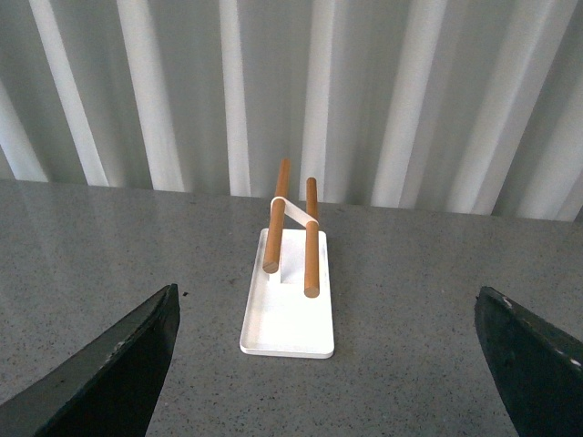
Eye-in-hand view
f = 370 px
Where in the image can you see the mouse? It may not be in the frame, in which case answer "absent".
absent
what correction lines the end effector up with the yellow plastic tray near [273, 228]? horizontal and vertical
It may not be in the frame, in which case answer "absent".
absent
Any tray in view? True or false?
True
